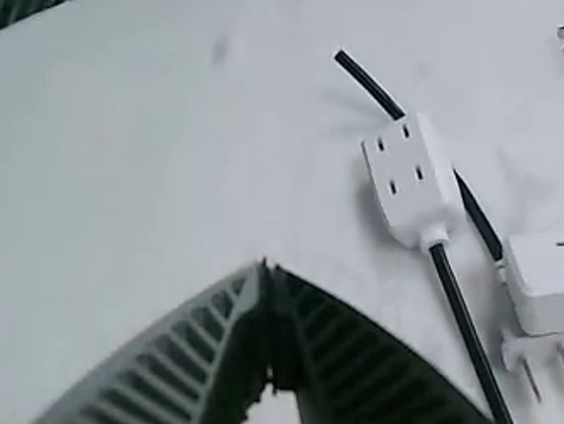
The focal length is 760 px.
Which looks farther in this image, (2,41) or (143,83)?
(2,41)

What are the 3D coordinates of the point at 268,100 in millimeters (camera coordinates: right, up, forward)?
(-7, 58, 398)

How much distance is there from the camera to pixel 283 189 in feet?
1.172

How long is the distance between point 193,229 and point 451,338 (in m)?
0.147

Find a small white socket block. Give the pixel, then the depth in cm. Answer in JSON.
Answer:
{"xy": [407, 175], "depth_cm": 29.4}

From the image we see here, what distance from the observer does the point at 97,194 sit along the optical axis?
0.429 m

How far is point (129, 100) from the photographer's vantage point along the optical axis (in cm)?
46.5

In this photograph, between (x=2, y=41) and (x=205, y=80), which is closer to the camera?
(x=205, y=80)

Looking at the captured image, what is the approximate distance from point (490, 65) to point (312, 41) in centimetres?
10.9

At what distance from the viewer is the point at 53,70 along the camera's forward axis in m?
0.535

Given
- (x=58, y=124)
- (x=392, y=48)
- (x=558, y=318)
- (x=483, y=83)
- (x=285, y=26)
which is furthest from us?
(x=58, y=124)

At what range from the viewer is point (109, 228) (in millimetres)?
408

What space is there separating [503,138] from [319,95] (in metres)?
0.105

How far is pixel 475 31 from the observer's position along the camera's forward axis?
34.9 centimetres

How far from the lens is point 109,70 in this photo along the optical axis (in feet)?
1.629

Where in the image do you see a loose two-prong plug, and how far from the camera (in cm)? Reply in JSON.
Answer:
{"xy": [529, 350], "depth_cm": 25.4}

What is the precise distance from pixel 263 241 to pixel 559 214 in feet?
0.427

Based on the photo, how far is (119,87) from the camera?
0.480 meters

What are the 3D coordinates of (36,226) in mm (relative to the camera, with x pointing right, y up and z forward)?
(-138, -8, 442)
